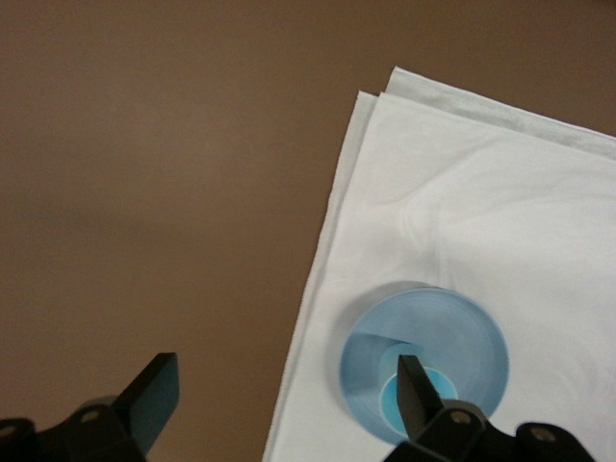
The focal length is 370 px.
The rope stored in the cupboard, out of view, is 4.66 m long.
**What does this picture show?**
A robot gripper's two black fingers are above a brown surface, with a round blue dish and a bright blue item in it resting on a folded white cloth.

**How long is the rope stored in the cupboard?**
4.66 m

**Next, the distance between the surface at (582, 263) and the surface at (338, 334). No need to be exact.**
Roughly 0.30 meters

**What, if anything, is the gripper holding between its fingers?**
It is not holding anything between its fingers.

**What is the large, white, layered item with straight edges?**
A folded cloth

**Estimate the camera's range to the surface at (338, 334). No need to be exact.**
Roughly 0.45 meters

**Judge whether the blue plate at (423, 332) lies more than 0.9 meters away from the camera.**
No

